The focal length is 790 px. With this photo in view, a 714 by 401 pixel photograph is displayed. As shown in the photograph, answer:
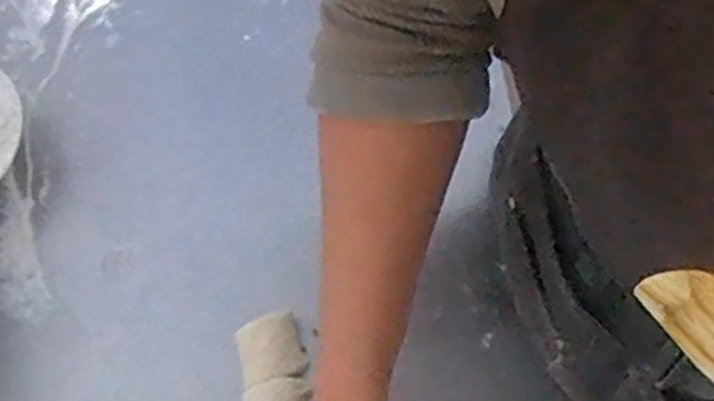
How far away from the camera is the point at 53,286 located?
71.5 cm

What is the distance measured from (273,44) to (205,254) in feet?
0.761

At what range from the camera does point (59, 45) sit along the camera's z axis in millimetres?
807

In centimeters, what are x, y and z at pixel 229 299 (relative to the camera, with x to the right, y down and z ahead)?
(-11.6, 9.0, 72.0)

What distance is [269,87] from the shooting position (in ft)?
2.611

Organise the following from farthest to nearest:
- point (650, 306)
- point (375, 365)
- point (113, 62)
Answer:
point (113, 62) > point (375, 365) > point (650, 306)

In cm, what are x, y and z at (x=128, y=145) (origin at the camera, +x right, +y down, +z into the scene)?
(-22.5, -5.5, 77.1)

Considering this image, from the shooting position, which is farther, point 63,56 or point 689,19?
point 63,56

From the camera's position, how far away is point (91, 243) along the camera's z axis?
2.394ft

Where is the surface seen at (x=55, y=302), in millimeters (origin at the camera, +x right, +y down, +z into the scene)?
(-273, 92, 710)

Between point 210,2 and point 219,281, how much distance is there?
0.302m

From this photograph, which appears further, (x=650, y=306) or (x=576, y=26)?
(x=650, y=306)

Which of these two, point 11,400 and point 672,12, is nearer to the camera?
point 672,12

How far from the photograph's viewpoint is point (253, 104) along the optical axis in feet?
2.598

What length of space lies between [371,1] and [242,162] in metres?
0.363

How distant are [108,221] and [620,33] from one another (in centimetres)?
56.9

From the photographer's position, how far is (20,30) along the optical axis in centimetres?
80.6

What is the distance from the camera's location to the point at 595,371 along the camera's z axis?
1.530 ft

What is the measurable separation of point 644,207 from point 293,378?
0.400 metres

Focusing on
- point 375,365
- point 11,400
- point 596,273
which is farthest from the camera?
point 11,400

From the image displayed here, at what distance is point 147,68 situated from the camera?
79.9cm

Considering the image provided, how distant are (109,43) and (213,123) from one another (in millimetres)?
145

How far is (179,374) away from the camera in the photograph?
0.690 meters
